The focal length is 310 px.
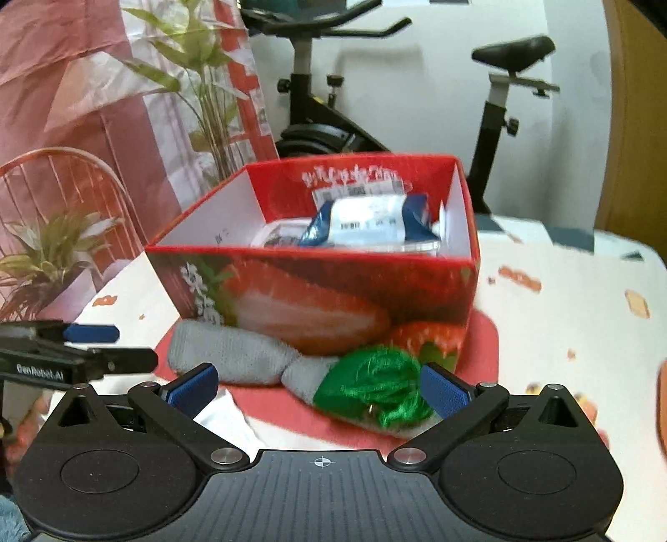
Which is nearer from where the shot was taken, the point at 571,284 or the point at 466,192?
the point at 466,192

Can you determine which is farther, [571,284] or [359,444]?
[571,284]

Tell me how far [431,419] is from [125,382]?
0.33 m

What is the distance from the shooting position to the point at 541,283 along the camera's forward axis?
31.3 centimetres

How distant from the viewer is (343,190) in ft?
1.33

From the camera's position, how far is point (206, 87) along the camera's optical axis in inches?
23.38

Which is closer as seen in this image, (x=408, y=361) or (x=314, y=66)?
(x=408, y=361)

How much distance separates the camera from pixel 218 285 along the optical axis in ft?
0.89

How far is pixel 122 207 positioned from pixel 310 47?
2.282 feet

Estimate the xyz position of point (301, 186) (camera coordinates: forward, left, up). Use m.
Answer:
(0.424, 0.027, 0.147)

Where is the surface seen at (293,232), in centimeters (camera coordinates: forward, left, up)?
(43.2, 3.8, 8.2)

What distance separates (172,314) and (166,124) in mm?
432

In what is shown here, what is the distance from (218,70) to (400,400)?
0.81 metres

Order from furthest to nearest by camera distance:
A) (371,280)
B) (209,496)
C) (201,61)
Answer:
(201,61), (371,280), (209,496)

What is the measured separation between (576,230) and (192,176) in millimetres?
793

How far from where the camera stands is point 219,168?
0.71m

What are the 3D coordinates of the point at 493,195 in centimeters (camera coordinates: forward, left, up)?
(103.3, -67.1, 36.8)

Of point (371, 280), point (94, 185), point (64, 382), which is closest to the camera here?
point (64, 382)

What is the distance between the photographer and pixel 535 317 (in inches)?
11.03

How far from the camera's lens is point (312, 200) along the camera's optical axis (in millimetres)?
432

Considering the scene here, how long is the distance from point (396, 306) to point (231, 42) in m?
0.82

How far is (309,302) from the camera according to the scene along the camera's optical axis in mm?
246

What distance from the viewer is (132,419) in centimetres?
7.5
